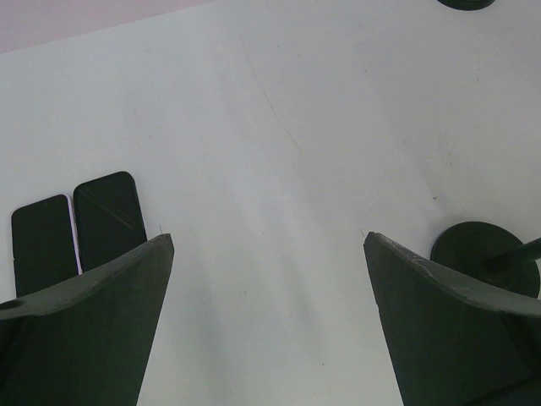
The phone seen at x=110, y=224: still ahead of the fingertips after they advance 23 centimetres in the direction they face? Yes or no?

No.

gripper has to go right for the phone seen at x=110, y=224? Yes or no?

No.

